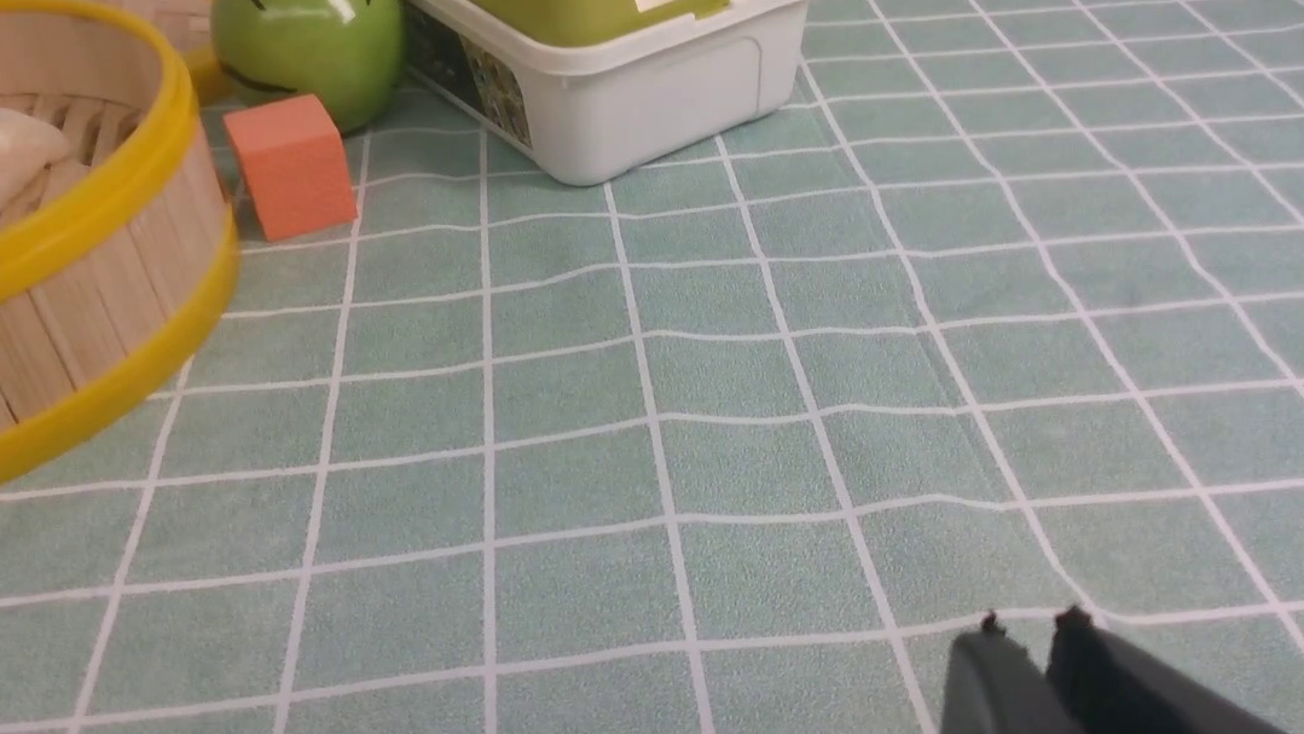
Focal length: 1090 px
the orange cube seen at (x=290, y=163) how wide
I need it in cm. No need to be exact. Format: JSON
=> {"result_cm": 4}
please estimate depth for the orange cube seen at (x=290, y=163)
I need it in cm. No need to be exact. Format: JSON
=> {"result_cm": 38}
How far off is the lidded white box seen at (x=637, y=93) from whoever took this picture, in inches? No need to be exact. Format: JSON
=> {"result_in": 15}
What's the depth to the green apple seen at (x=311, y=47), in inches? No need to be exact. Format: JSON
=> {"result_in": 16}
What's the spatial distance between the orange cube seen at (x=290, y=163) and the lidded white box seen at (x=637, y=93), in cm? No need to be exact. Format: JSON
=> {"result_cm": 12}
